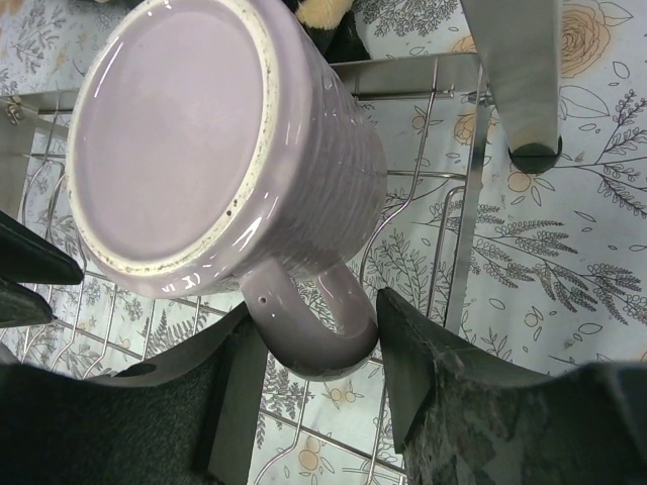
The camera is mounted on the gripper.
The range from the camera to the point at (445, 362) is 3.1 inches.
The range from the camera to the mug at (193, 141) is 4.5 inches.
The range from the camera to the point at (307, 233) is 4.6 inches.
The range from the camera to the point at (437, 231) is 8.3 inches.
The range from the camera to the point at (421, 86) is 8.7 inches.
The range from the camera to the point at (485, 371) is 2.9 inches.
